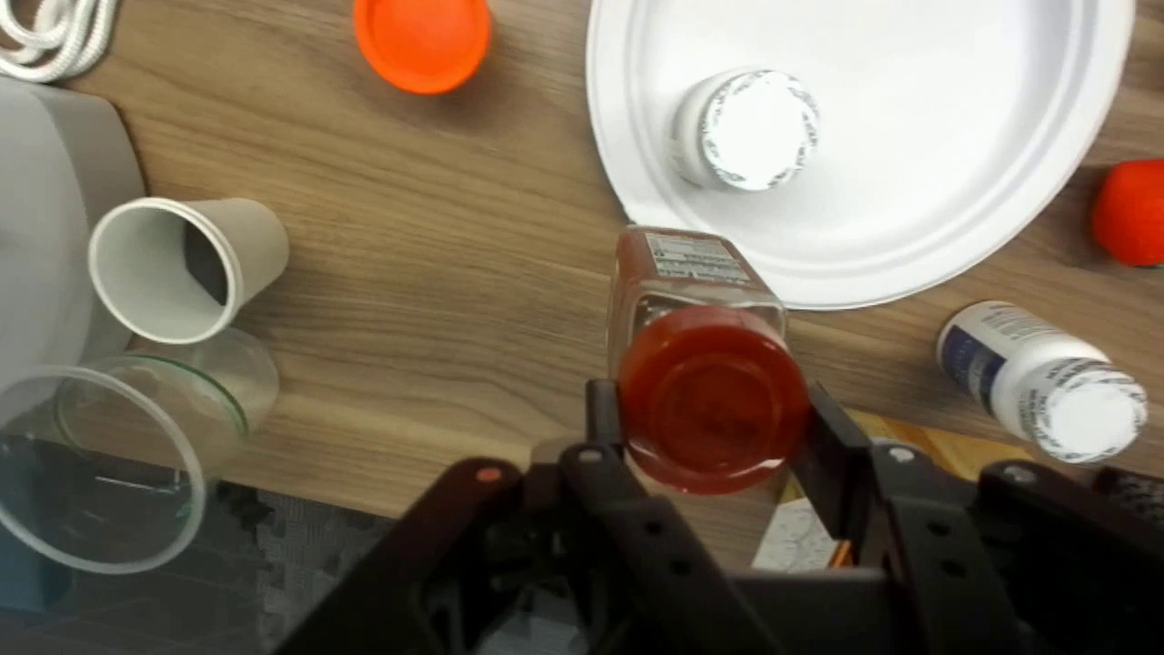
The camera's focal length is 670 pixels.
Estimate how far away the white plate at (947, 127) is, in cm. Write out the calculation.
Physical span ≈ 20.6 cm
Edges: (599, 155), (1085, 155)
Apparent span = 1085 - 599 = 486 px
Distance from the camera = focal length * physical span / apparent span = 670 * 20.6 / 486 = 28.4 cm
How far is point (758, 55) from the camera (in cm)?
29.3
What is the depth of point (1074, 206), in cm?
30.7
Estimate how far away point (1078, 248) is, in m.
0.314
